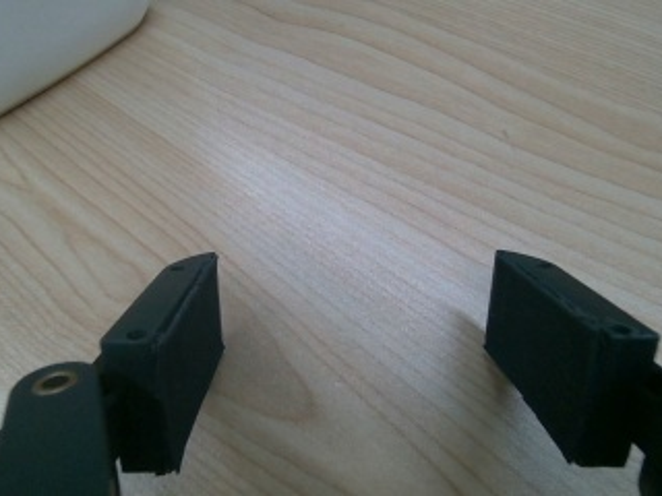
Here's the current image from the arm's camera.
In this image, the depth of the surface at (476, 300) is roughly 0.113 m.
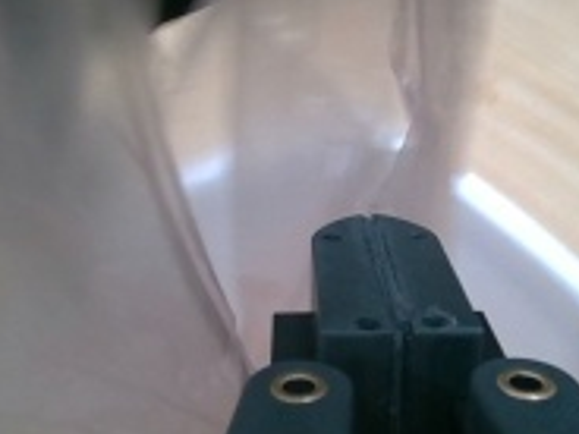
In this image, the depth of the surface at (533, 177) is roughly 0.405 m.
